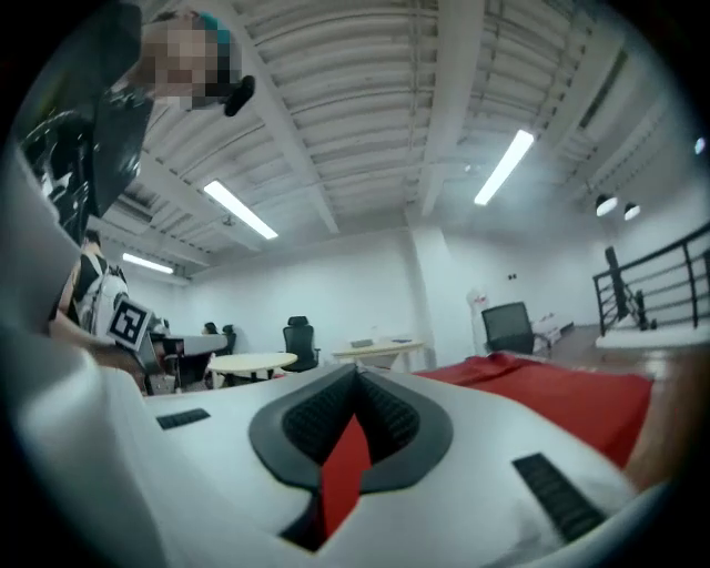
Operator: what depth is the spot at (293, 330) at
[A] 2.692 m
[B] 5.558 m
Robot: [A] 2.692 m
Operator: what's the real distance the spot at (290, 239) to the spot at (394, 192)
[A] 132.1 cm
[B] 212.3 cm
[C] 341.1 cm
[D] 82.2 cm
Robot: [B] 212.3 cm
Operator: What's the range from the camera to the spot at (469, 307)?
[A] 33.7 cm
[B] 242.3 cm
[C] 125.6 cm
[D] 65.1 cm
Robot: [B] 242.3 cm
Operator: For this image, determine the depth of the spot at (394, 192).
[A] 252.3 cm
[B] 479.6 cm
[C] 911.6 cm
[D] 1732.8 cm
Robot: [A] 252.3 cm
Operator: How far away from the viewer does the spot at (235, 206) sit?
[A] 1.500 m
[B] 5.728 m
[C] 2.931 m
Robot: [A] 1.500 m
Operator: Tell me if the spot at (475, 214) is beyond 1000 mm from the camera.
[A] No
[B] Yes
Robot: [B] Yes
